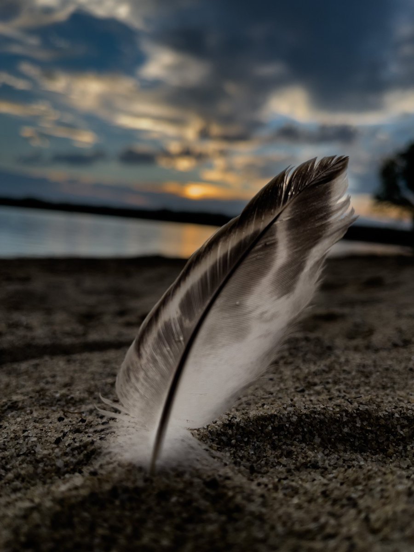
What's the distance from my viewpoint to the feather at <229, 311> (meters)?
Estimated at 0.133 m.

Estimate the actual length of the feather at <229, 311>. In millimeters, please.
around 90 mm

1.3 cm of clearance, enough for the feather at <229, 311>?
No.

